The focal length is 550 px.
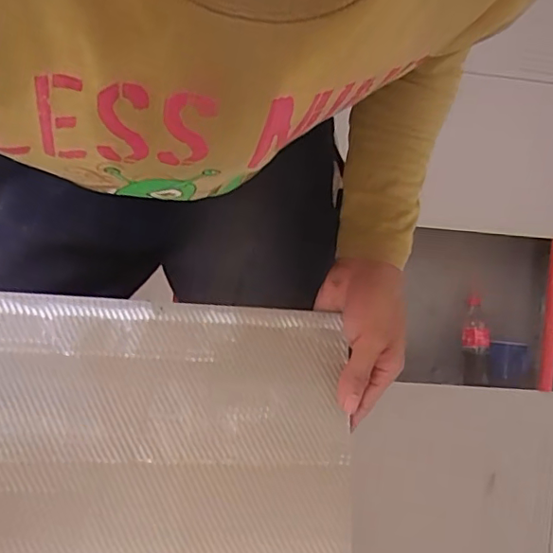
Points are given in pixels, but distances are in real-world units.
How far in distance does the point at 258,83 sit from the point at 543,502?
1.091 meters

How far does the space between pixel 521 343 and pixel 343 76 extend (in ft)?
3.310

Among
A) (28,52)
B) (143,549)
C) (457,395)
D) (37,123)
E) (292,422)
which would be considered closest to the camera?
(28,52)

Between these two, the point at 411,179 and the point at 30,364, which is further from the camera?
the point at 411,179

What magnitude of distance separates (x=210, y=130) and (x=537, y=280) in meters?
1.099

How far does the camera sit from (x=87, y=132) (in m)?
0.246

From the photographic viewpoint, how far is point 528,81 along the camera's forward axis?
1.158 meters

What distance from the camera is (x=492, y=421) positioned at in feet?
3.573

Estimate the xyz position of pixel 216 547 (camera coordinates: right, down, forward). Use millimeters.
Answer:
(-43, 196, 397)

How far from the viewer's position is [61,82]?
8.72 inches

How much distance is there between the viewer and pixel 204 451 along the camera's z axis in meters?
0.413

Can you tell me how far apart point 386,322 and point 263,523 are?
176 millimetres

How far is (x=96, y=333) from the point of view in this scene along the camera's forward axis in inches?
16.84

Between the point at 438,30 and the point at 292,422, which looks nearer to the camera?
the point at 438,30

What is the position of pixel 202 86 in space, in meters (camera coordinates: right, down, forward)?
(-0.031, -0.079, 0.229)

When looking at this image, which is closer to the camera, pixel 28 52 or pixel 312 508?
pixel 28 52

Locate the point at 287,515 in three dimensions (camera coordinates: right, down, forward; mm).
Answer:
(8, 178, 410)

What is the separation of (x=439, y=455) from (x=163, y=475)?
84.7cm

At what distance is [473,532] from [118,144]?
106.7 centimetres

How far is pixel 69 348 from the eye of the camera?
42.0 centimetres

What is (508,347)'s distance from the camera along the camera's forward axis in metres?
1.097

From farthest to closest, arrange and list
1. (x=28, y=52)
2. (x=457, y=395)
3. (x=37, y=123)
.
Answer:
1. (x=457, y=395)
2. (x=37, y=123)
3. (x=28, y=52)

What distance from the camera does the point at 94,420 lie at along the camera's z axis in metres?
0.407
